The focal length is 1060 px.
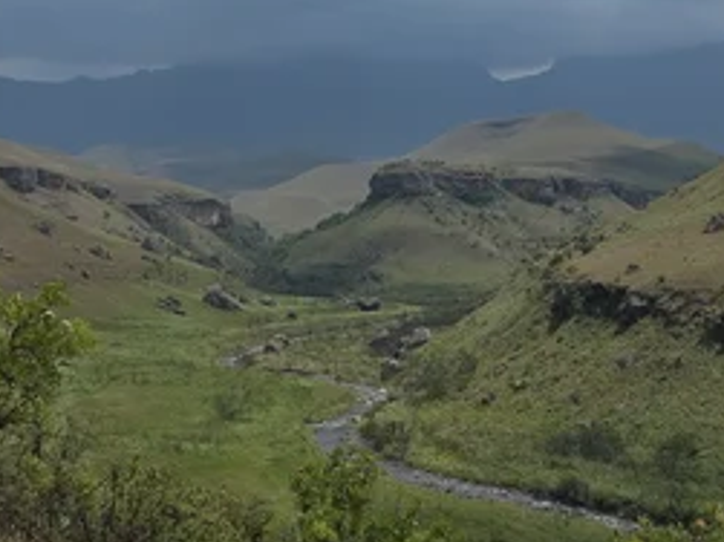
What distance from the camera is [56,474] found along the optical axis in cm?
3297

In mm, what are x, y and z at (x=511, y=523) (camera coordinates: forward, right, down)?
(73467, 10489, 17626)

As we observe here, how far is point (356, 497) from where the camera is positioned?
120 feet

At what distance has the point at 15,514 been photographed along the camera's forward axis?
2443 centimetres

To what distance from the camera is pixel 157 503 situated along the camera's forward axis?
40.2m

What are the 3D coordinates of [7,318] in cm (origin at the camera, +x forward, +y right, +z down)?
(1650, -550, 74)

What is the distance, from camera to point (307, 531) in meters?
35.0

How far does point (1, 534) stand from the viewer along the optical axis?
16.9 m

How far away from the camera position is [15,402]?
54.7 ft

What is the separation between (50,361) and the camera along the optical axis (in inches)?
656

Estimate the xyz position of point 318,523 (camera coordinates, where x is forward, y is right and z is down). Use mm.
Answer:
(34933, -1417, 8349)

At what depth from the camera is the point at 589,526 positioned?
7491 centimetres
